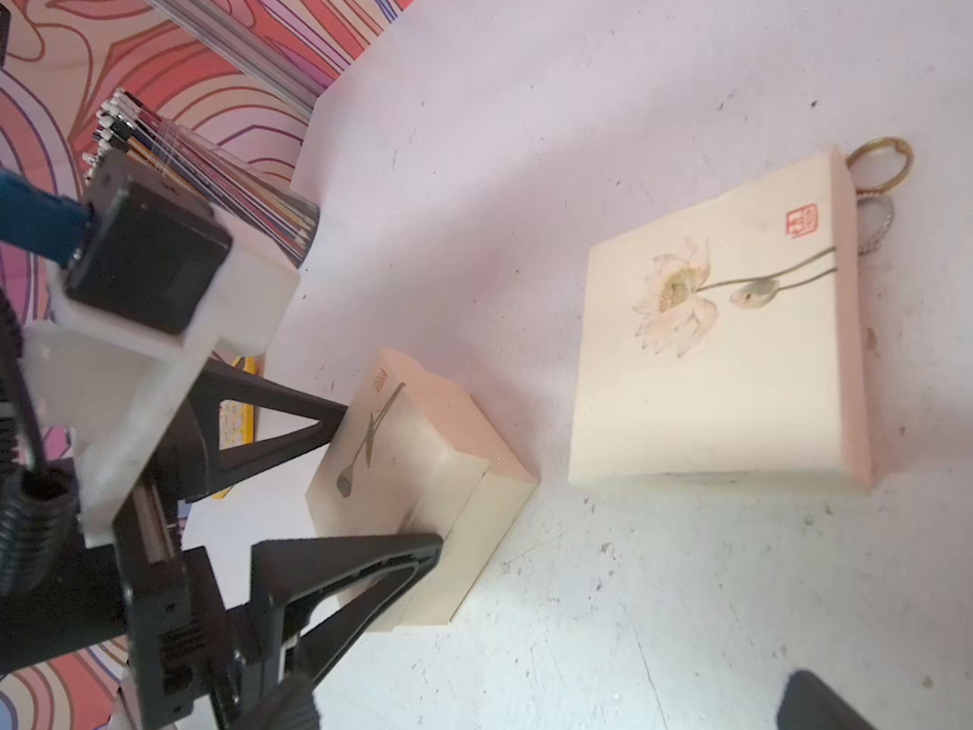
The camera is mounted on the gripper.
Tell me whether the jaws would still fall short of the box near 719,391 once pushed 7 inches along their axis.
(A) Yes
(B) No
(B)
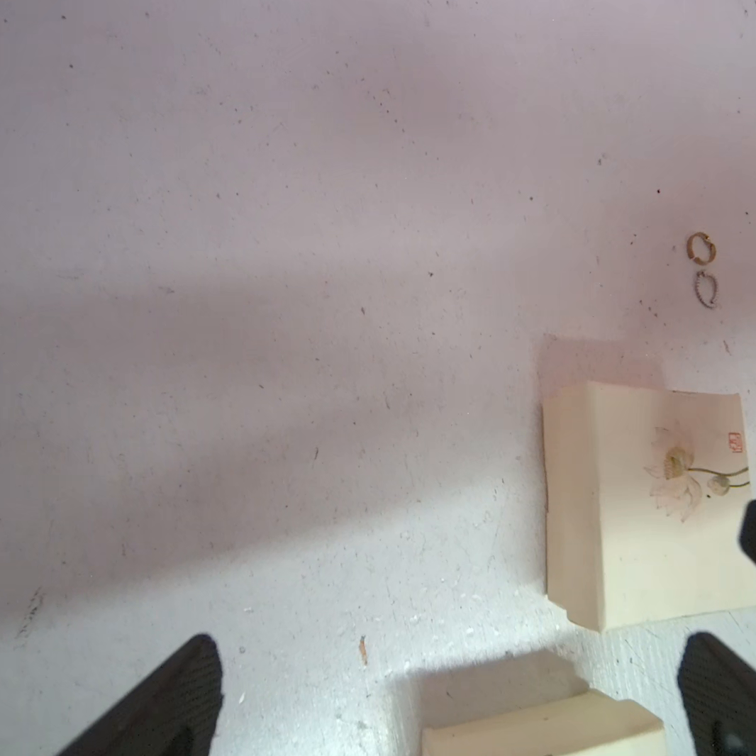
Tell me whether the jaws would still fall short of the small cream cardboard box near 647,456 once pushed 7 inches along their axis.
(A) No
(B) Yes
(A)
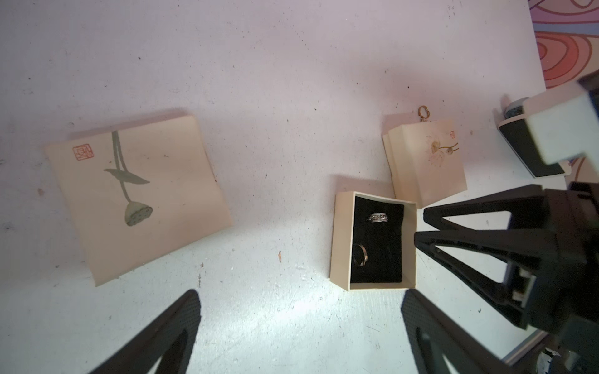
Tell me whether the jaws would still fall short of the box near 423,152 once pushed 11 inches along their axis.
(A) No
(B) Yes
(A)
